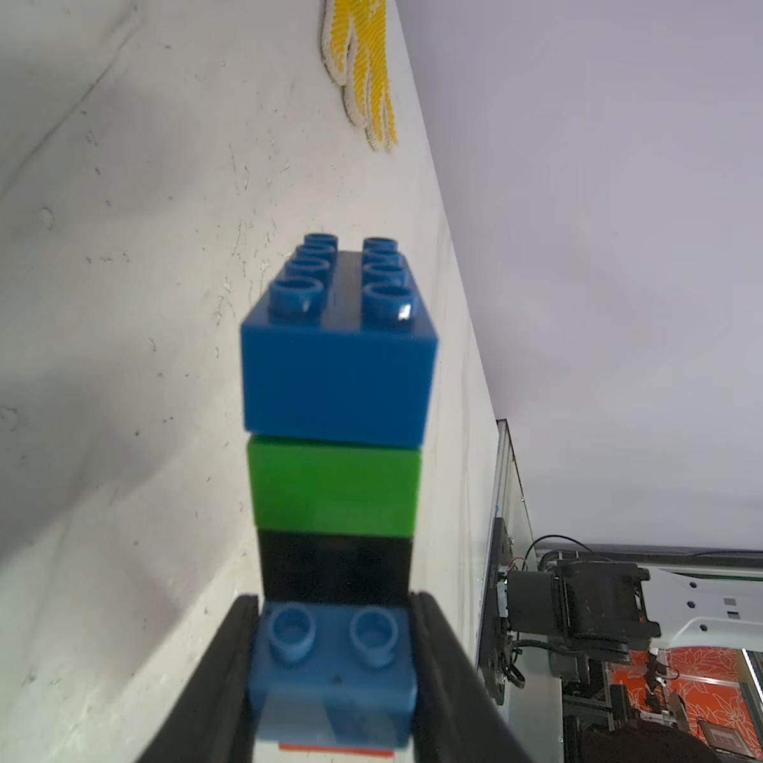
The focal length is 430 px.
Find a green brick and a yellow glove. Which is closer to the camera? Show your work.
Green brick: at (302, 475), depth ≈ 7.7 cm
Yellow glove: at (353, 35), depth ≈ 34.3 cm
Compare the depths: 7.7 < 34.3
Answer: green brick
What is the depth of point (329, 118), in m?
0.299
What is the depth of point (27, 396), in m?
0.110
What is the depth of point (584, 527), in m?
0.840
